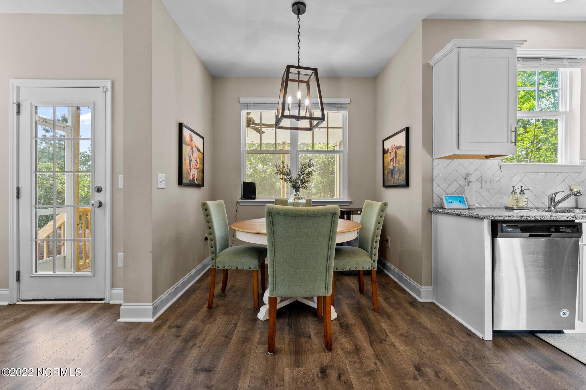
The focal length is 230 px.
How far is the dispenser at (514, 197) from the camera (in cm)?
210.1
